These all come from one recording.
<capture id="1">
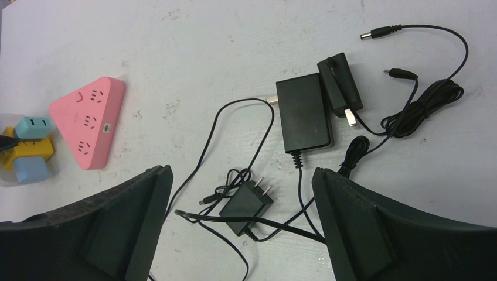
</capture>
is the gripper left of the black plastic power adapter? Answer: Yes.
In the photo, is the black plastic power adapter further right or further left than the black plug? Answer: right
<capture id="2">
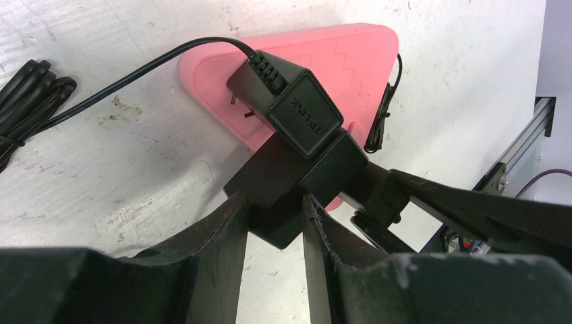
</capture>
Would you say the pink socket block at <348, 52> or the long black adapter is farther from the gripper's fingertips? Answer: pink socket block
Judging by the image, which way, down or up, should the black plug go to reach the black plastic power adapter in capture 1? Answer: up
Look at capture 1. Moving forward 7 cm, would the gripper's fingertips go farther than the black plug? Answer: Yes.
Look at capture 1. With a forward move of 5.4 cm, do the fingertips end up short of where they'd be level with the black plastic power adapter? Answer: Yes.
